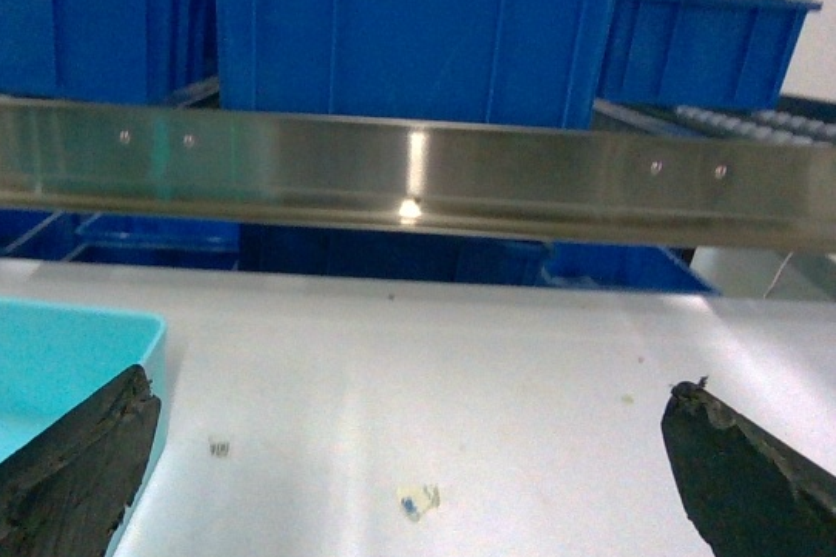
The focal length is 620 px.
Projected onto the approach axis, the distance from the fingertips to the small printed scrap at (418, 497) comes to 19.5 centimetres.
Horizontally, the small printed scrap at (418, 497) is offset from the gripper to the right.
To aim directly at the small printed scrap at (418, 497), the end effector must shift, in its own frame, down.
